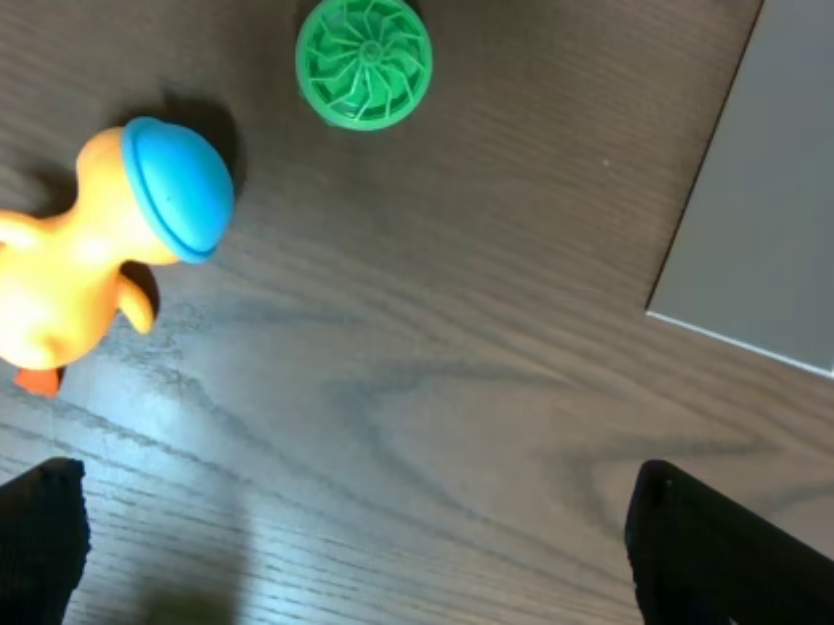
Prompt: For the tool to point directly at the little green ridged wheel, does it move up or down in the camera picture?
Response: Up.

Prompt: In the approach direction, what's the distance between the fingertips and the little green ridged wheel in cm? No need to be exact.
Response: 18 centimetres.

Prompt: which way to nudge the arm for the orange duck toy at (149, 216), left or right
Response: Left.

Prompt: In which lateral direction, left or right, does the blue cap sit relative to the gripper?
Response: Left.

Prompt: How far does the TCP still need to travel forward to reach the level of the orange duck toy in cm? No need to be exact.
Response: 13 centimetres.

